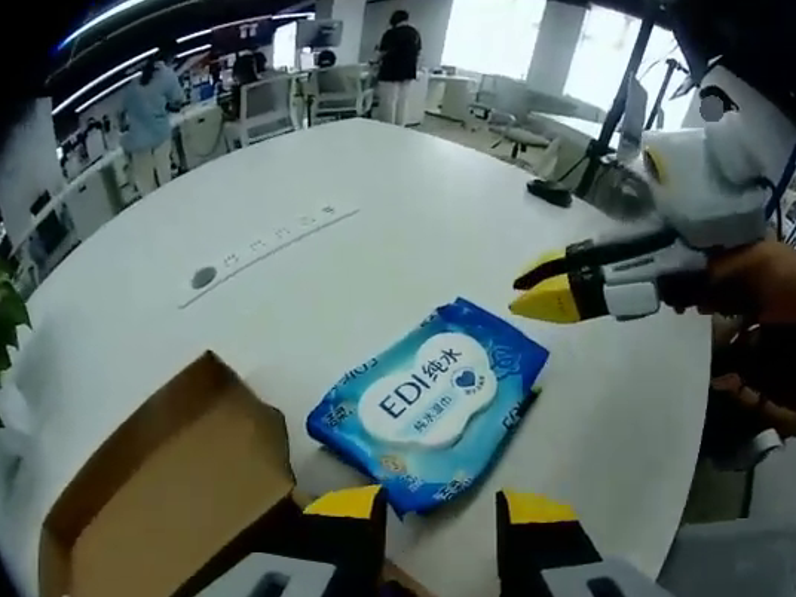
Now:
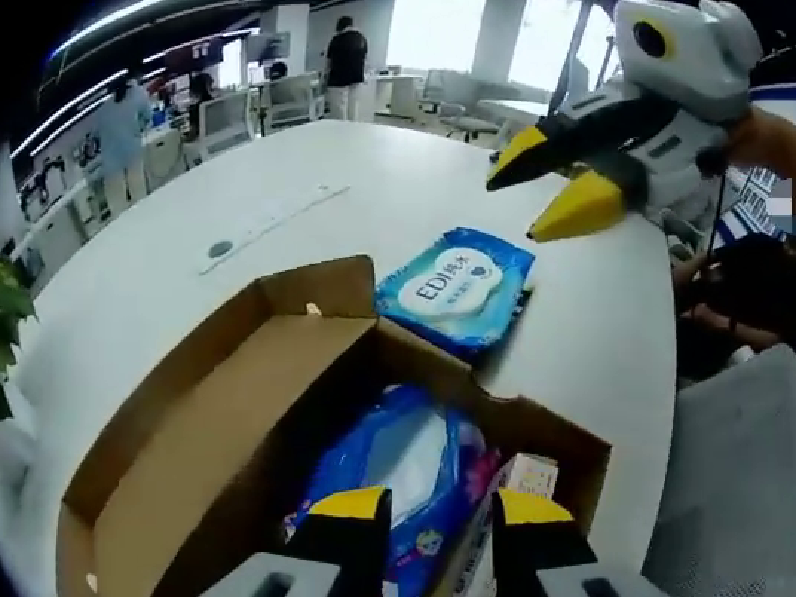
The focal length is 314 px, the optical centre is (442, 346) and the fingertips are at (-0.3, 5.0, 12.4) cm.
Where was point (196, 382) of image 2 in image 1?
[154, 451]
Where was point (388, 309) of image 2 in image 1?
[343, 420]
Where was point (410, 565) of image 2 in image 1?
out of view
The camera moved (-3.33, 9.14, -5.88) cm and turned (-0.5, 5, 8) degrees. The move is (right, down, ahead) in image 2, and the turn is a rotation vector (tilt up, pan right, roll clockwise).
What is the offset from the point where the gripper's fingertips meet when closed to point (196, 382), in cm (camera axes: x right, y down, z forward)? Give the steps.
Match in image 1: (154, 451)
Lens distortion: too large to triangulate
Estimated depth ≈ 20.5 cm
Right of the camera ≈ -21.0 cm
Down from the camera ≈ 3.1 cm
Offset = (right, down, depth) − fingertips = (-21.0, 3.1, 20.5) − (-0.3, 5.0, 12.4) = (-20.7, -1.9, 8.1) cm
If I closed now, would that point be between the fingertips? no
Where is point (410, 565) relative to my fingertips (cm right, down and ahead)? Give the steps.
Match in image 1: out of view, so can't triangulate
Estimated depth ≈ 13.7 cm
Right of the camera ≈ -1.7 cm
Down from the camera ≈ 11.7 cm
Offset = (right, down, depth) − fingertips = (-1.7, 11.7, 13.7) − (-0.3, 5.0, 12.4) = (-1.4, 6.7, 1.3) cm
If I closed now, would that point be between the fingertips? no
